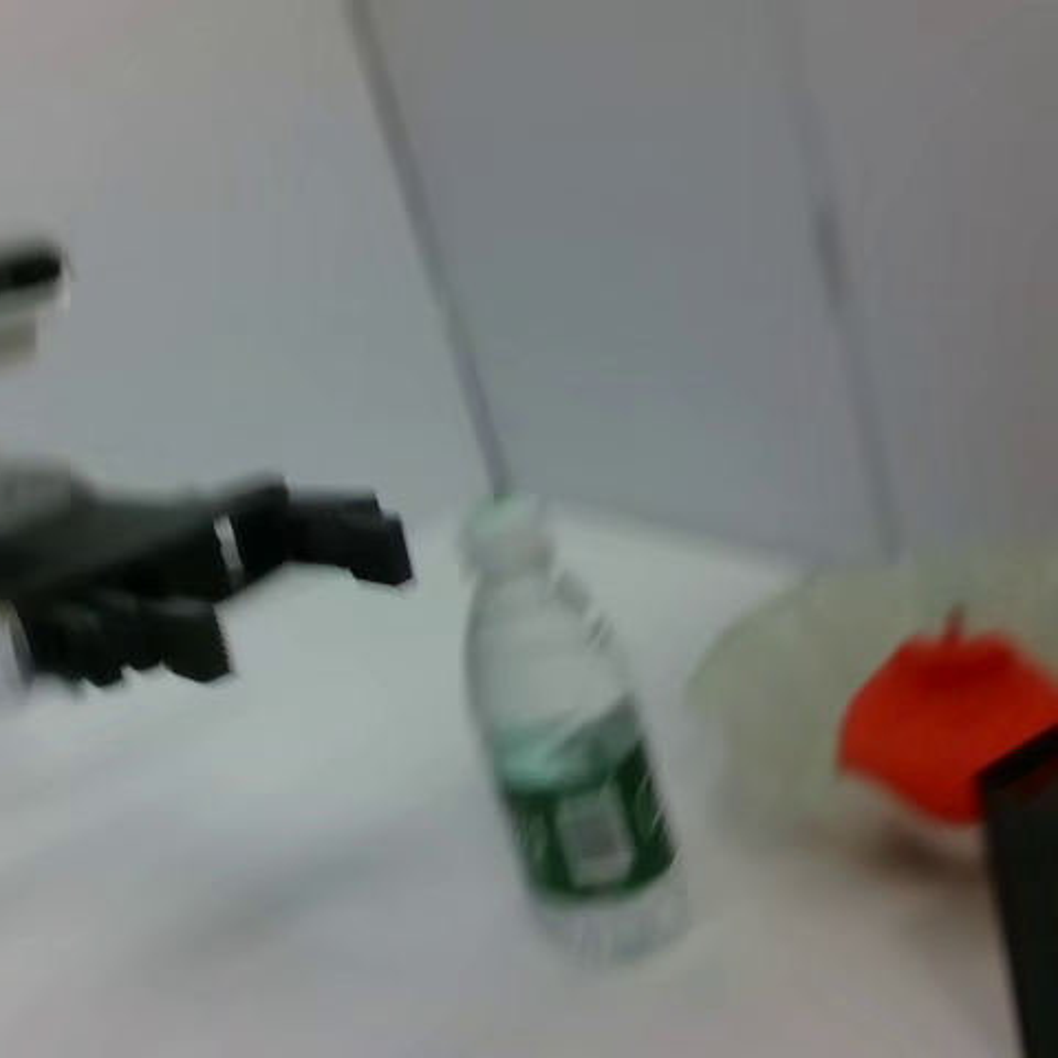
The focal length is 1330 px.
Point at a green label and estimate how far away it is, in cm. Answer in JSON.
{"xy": [596, 836], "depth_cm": 47.5}
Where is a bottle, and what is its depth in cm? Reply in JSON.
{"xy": [545, 666], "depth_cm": 46.5}
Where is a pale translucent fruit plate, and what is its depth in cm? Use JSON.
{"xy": [776, 684], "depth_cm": 58.9}
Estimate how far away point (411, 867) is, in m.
0.597
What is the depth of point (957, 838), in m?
0.451
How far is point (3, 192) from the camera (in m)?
0.883
